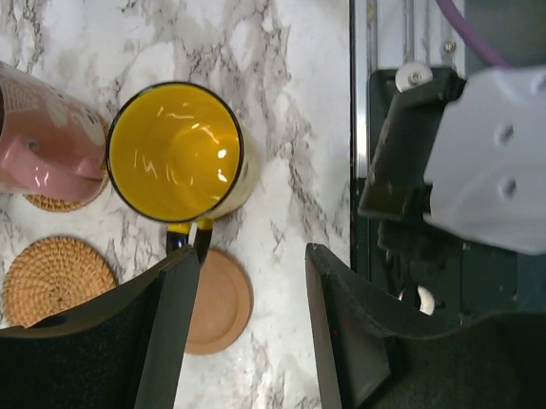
What distance separates the woven coaster at (56, 279) from the camera in inches? Just the number.
12.8

If I'm looking through this camera, how far away is the plain tan coaster at (218, 301) in inches? Just the number.
12.3

How far back from the lens is the yellow cup at (175, 153) in inches? Just the number.
12.1

How far does the camera sit from point (466, 283) in inches? Just the number.
11.7

Please report the distance between the lens and point (70, 262). (in inches) Just the number.
12.8

